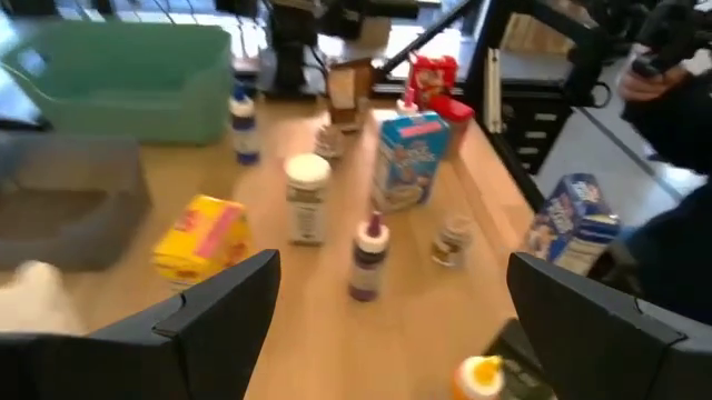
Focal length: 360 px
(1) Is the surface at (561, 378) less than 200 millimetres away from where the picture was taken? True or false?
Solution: true
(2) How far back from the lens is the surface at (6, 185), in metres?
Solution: 0.449 metres
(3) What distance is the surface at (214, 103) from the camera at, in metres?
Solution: 0.512 metres
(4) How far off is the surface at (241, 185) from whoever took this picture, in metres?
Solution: 0.505 metres
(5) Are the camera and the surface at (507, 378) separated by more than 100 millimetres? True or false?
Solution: true
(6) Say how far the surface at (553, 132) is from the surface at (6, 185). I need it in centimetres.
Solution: 96.3 centimetres
